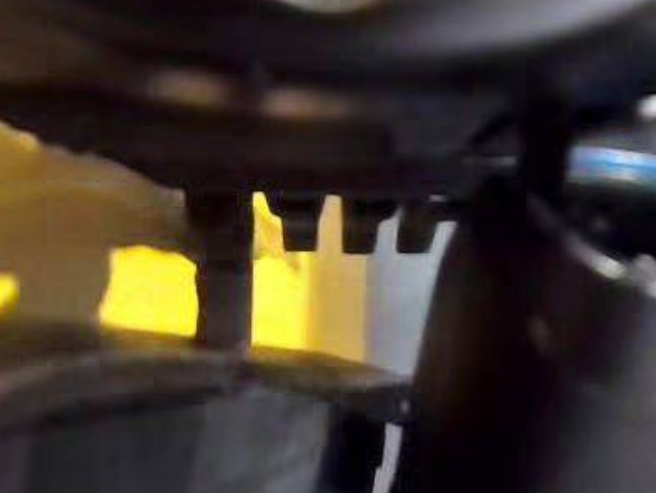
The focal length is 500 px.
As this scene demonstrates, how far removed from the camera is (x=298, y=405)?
3.55 inches

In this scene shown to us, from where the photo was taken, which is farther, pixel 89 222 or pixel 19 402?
pixel 89 222

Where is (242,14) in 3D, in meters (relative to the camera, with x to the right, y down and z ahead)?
(-0.007, -0.020, 0.045)

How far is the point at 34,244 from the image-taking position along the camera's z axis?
0.097 meters

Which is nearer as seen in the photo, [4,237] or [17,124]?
[17,124]

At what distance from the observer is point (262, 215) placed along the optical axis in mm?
141

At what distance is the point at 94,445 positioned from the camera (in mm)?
66

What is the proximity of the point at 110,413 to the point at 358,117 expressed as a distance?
0.170 feet

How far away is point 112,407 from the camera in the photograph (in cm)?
6.8

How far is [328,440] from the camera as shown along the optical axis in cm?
9.8

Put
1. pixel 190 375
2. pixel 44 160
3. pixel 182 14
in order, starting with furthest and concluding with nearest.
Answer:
pixel 44 160 → pixel 190 375 → pixel 182 14

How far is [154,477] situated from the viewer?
75 mm

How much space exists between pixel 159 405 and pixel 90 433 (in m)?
0.011

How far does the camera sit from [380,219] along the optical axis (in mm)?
98

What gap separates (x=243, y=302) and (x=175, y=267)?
1.8 centimetres

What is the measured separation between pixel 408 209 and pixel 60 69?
0.061 metres

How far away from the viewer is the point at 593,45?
0.047 metres

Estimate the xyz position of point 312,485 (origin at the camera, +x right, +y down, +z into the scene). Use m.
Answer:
(-0.003, 0.049, 0.098)

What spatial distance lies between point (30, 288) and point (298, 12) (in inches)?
3.14

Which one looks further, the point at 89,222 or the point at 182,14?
the point at 89,222

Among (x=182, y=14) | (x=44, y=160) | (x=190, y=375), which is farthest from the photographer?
(x=44, y=160)

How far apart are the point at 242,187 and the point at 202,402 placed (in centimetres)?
3.6

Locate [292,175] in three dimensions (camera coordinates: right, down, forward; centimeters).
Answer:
(-0.4, -0.9, 6.3)
